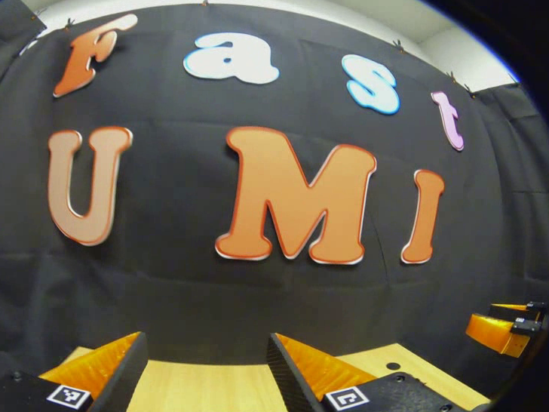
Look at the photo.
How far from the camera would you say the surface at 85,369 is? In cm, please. 5.7 cm
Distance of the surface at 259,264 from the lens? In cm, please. 33.1 cm
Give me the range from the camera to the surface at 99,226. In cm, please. 26.6 cm
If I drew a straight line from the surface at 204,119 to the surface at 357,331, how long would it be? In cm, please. 48.2 cm
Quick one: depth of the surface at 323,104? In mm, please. 334 mm
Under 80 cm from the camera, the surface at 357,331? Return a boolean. true
